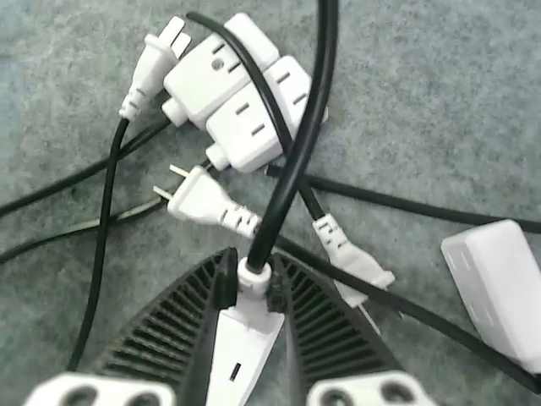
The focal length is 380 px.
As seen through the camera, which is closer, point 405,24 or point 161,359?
point 161,359

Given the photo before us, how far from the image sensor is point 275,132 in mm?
166

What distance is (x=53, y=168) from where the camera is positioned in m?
0.201

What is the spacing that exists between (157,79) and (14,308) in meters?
0.126

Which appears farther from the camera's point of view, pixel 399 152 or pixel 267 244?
pixel 399 152

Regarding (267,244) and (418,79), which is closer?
(267,244)

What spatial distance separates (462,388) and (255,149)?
0.134m

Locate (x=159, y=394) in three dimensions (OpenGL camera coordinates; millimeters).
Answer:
(-20, -36, -72)

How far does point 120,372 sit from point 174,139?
5.50 inches

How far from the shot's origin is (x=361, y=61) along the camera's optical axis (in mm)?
196

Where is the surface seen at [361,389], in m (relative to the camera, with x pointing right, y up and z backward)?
(0.018, -0.036, -0.074)

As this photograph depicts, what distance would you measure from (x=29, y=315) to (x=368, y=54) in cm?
20.6

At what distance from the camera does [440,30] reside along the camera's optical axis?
0.632ft

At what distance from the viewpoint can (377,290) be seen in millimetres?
162

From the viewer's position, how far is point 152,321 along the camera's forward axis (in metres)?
0.095

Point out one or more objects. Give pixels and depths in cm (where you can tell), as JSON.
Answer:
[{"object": "loose two-prong plug", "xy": [204, 198], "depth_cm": 17.3}, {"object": "white plug", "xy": [243, 328]}]

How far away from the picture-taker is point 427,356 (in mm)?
164

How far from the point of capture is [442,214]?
0.176 m
